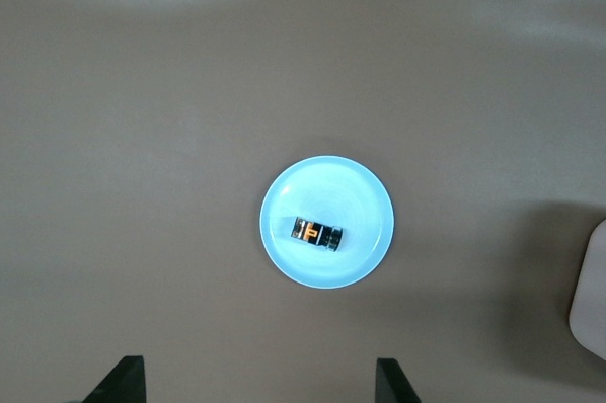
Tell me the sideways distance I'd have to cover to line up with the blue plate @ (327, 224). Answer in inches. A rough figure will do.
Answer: Just about 3 inches to the right.
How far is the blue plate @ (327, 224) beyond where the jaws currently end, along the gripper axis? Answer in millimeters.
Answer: Roughly 402 millimeters.
